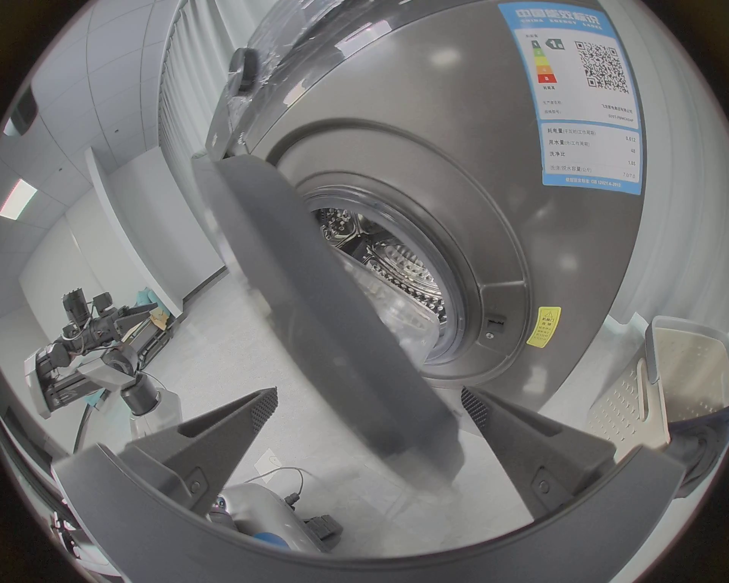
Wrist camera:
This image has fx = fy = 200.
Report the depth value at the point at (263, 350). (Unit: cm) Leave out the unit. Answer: 103.8
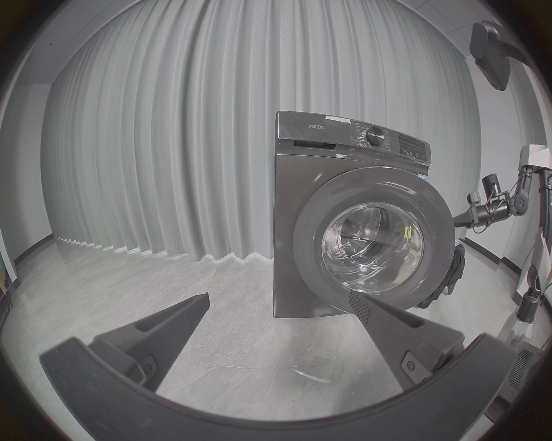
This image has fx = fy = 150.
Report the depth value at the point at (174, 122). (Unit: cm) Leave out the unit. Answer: 71.8
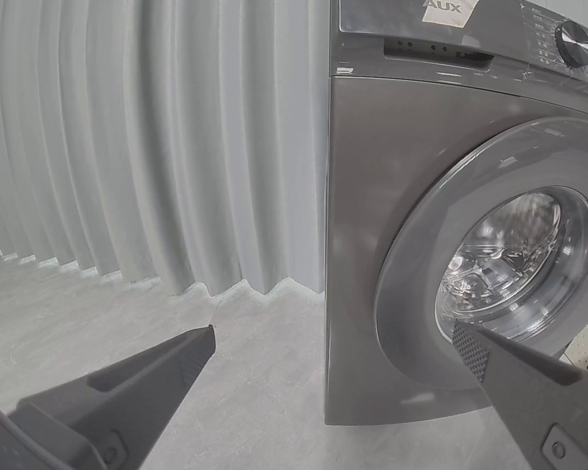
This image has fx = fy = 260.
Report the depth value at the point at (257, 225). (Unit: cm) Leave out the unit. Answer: 87.8
